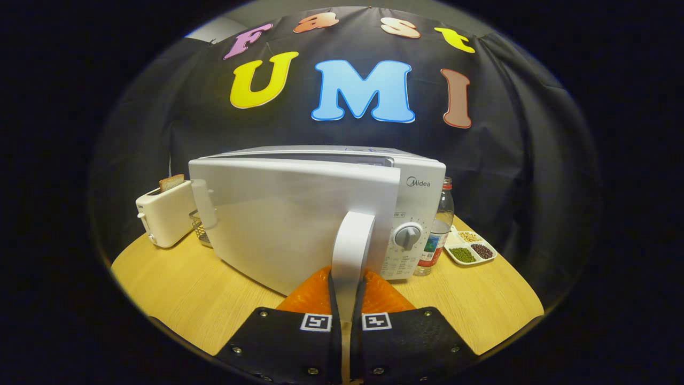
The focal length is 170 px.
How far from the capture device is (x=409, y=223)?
217 mm

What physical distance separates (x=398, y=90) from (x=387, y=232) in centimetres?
57.6

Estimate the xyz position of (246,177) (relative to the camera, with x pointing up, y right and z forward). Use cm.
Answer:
(2.3, -9.3, 14.3)

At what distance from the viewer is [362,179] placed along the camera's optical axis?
0.113 metres

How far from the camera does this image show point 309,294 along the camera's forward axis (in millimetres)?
93

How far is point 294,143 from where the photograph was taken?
563mm

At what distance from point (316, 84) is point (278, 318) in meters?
0.677

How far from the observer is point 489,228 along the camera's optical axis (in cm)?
53.0

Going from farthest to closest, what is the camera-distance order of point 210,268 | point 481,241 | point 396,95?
point 396,95, point 481,241, point 210,268

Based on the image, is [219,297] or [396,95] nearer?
[219,297]

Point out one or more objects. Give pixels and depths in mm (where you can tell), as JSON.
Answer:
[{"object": "white vertical handle", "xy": [352, 246], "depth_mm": 108}, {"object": "light wooden table", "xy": [176, 289]}]

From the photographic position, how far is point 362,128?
1.732ft

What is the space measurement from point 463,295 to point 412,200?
24.2cm

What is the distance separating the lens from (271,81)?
0.473 m

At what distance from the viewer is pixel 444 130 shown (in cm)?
49.1

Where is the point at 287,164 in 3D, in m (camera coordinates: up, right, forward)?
(0.030, -0.045, 0.127)

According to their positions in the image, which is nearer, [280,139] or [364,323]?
[364,323]

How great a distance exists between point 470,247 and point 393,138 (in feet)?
1.436
